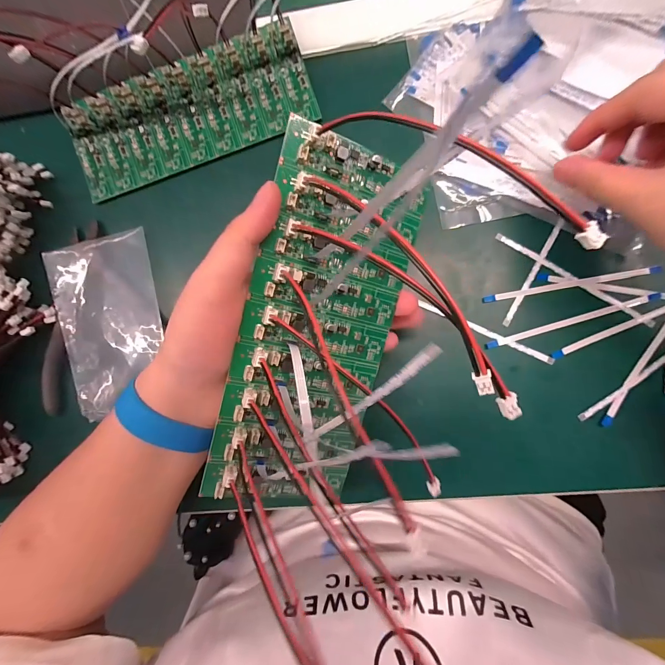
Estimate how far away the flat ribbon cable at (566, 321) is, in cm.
22.4
